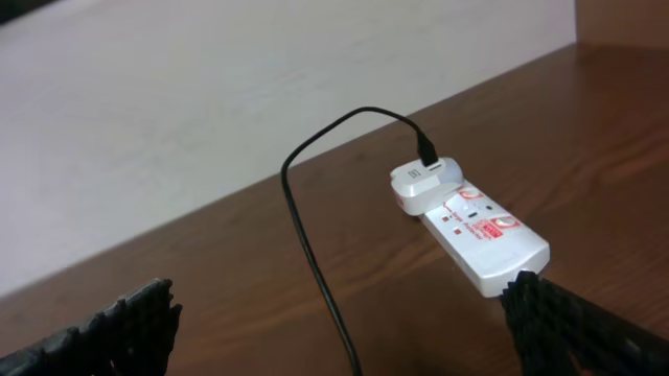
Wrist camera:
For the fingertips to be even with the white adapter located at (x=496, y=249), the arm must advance 6.3 inches.
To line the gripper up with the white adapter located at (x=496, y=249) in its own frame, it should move 5.3 inches right and 3.6 inches down.
